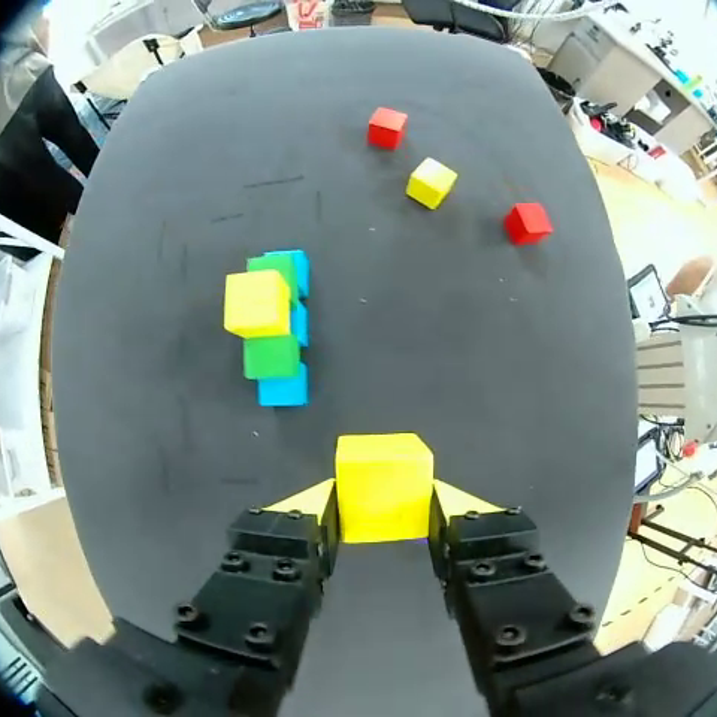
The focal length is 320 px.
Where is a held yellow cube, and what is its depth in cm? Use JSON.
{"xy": [384, 487], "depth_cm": 9.7}
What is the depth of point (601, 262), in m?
0.28
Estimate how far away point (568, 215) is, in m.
0.28
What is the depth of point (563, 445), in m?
0.26
